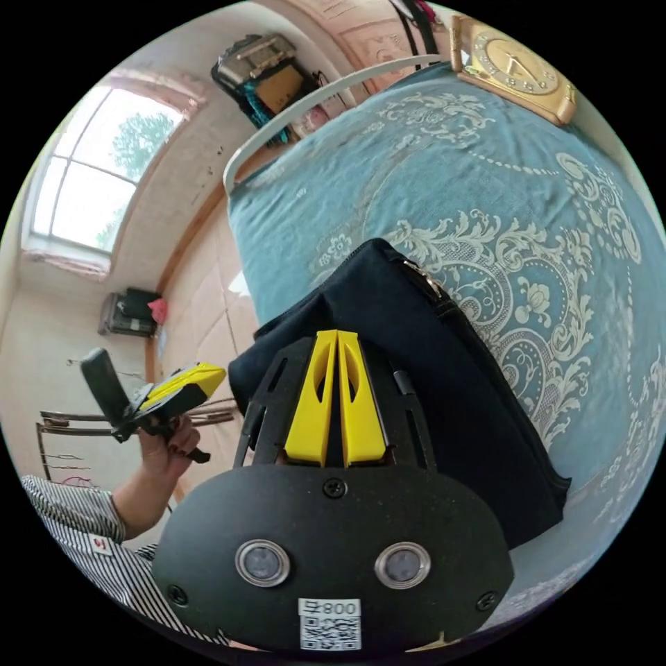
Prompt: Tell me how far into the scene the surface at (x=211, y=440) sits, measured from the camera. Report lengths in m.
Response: Measured from the camera, the surface at (x=211, y=440) is 1.41 metres away.

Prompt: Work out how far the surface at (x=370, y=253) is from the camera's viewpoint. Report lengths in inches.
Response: From the viewpoint of this photo, the surface at (x=370, y=253) is 8 inches away.

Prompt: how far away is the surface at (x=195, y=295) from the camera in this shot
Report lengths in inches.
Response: Measured from the camera, the surface at (x=195, y=295) is 73 inches away.

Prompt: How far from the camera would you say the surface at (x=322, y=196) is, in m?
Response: Along the camera's viewing axis, the surface at (x=322, y=196) is 0.33 metres out.

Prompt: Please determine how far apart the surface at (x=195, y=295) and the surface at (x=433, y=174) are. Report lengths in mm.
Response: The surface at (x=195, y=295) and the surface at (x=433, y=174) are 2424 millimetres apart.

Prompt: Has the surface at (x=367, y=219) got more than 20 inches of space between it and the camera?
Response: no

